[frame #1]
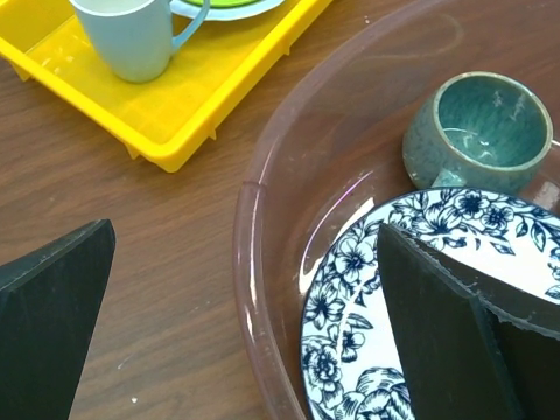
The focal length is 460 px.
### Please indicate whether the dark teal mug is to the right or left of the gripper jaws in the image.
Right.

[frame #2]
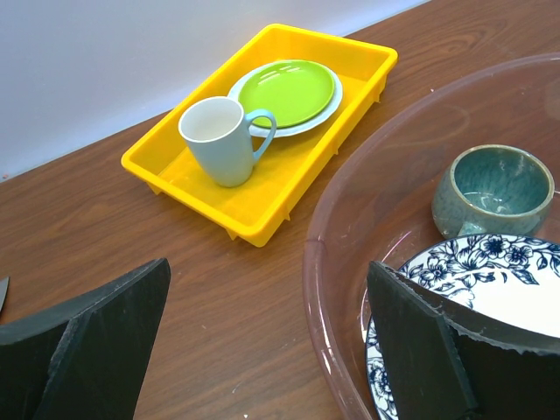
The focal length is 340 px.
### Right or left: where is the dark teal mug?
Right.

